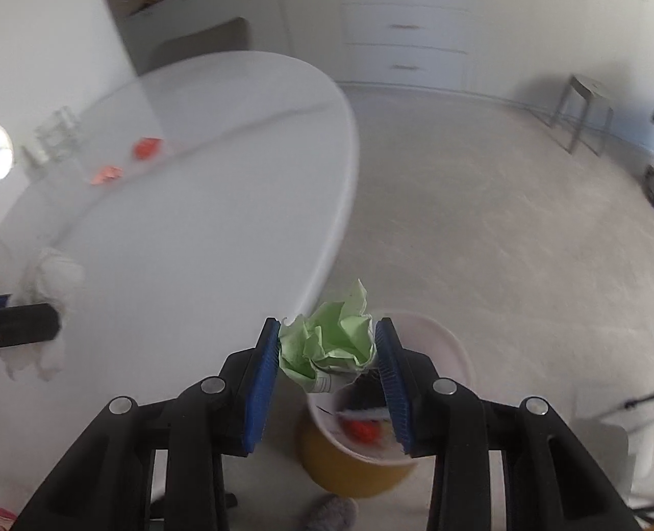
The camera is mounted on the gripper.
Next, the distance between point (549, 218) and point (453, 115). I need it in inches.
35.0
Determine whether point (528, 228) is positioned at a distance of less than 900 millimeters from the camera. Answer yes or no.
No.
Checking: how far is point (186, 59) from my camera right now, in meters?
0.800
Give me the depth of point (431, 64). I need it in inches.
65.7
